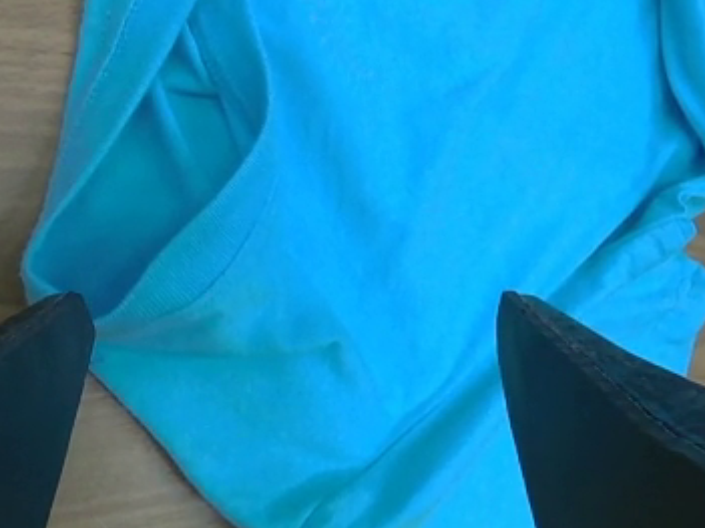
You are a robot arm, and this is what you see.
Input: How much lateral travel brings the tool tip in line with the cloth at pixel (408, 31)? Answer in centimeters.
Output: 3.6 cm to the right.
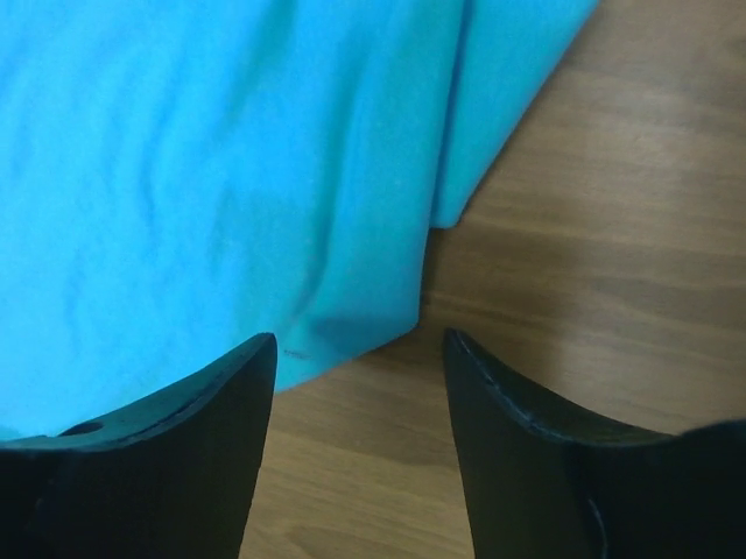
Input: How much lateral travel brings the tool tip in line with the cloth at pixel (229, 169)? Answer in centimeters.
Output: 4.3 cm to the left.
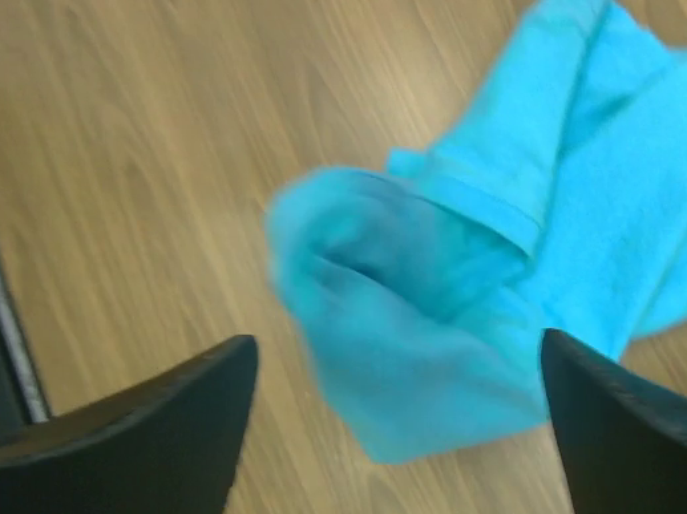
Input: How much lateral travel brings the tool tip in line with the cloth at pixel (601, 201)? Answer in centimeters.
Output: 10.6 cm to the right.
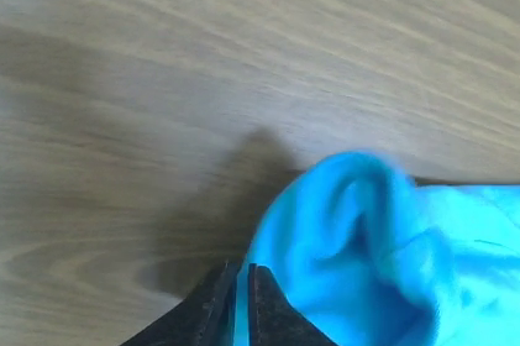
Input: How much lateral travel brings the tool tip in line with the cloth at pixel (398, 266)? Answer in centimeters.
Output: 5.6 cm to the right.
